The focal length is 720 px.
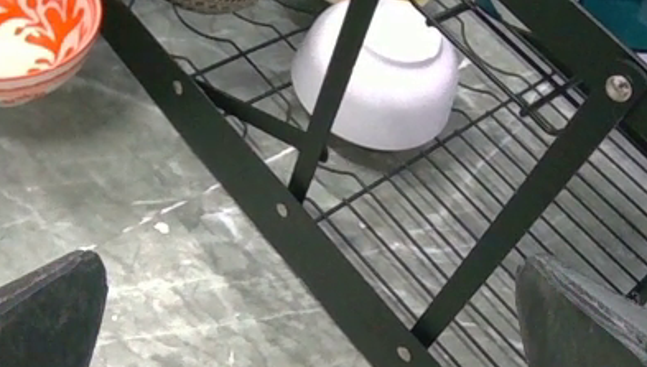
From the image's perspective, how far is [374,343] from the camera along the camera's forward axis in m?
0.37

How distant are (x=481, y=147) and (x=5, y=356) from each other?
43.7 centimetres

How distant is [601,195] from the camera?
20.13 inches

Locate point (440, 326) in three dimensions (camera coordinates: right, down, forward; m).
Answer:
(0.053, 0.065, 0.322)

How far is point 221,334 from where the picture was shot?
0.38 m

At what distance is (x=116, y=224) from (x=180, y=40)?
15.6cm

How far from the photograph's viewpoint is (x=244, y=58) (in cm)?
50.4

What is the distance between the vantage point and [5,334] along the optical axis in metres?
0.11

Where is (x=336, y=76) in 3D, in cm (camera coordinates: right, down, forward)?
(0.6, -4.5, 30.1)

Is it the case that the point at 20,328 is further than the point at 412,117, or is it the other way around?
the point at 412,117

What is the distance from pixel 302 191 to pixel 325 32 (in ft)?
0.43

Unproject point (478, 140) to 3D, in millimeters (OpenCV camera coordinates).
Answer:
(112, -31, 513)

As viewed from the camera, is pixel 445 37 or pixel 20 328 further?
pixel 445 37

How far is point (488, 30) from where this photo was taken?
58.8 cm

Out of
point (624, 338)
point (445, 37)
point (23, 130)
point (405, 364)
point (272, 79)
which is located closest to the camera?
point (624, 338)

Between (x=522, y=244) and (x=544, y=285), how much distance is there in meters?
0.35

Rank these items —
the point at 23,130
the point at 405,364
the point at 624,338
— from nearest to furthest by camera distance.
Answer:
the point at 624,338
the point at 405,364
the point at 23,130

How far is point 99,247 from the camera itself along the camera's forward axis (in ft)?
1.29

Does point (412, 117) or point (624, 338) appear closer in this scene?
point (624, 338)

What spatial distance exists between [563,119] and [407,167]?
15.1 cm

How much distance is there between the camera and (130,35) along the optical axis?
43.0cm

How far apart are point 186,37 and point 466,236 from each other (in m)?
0.24

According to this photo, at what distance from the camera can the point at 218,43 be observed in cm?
50.7
